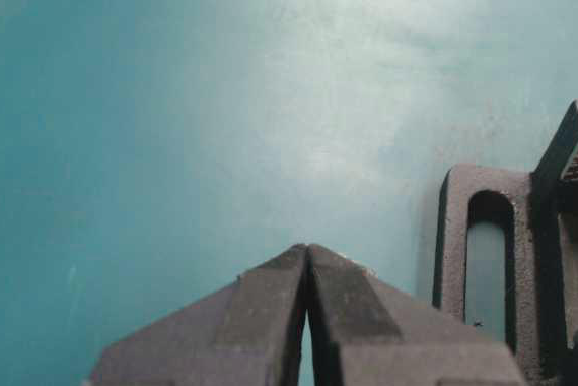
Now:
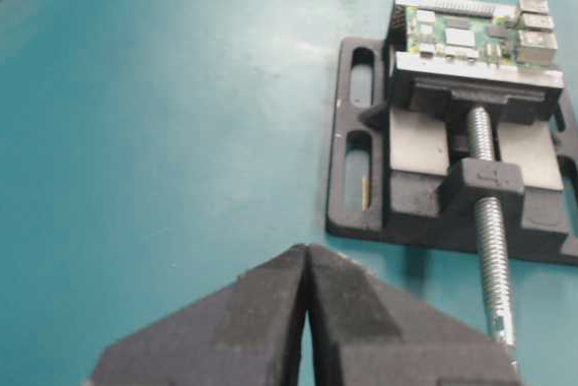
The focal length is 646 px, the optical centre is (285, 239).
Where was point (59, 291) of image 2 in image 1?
out of view
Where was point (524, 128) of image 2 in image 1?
out of view
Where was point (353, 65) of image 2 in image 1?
[468, 223]
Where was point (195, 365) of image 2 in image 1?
on the gripper
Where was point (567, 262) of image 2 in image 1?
out of view
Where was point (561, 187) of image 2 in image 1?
out of view
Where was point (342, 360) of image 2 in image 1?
on the gripper
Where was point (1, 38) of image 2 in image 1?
out of view
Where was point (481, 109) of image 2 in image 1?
out of view
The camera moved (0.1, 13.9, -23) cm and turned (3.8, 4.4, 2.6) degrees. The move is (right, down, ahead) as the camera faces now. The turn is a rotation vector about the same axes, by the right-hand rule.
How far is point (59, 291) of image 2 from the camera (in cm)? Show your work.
Same point in image 1: out of view, so can't triangulate
Estimated depth ≈ 33.4 cm
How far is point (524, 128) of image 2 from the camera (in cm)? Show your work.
Same point in image 1: out of view, so can't triangulate
Estimated depth ≈ 40.3 cm
